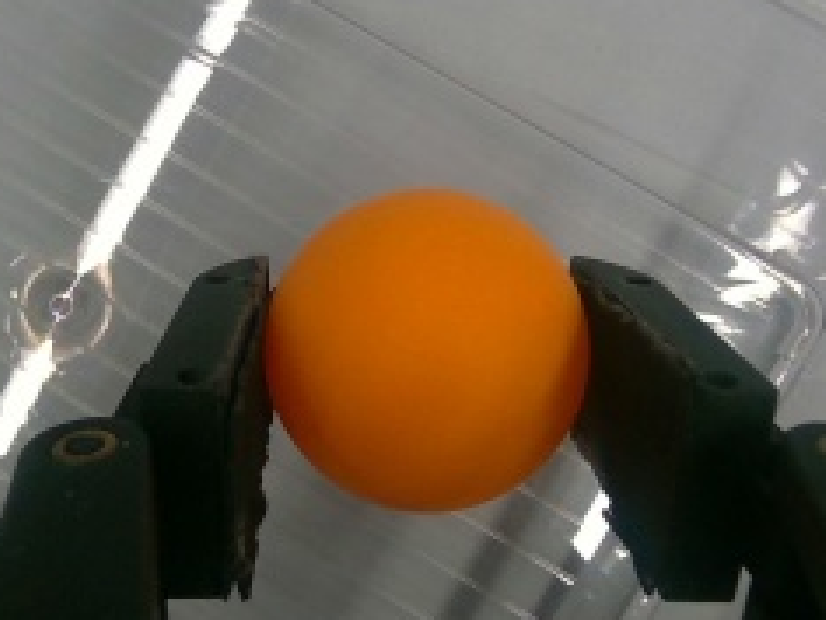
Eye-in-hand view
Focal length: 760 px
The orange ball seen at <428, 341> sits 7 cm from the camera.
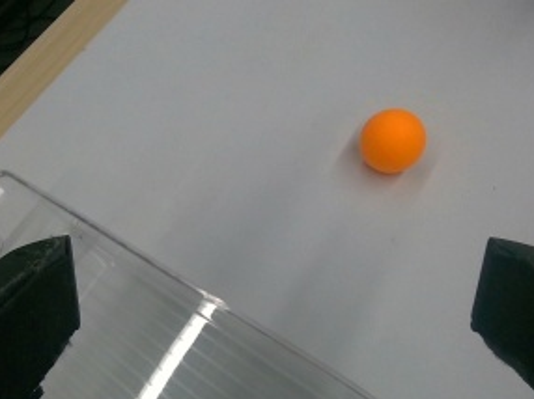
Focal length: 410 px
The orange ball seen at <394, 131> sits 25 cm from the camera.
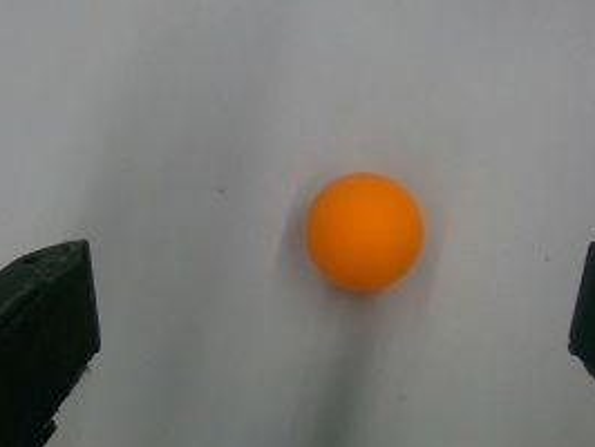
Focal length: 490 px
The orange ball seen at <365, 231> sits 15 cm from the camera.
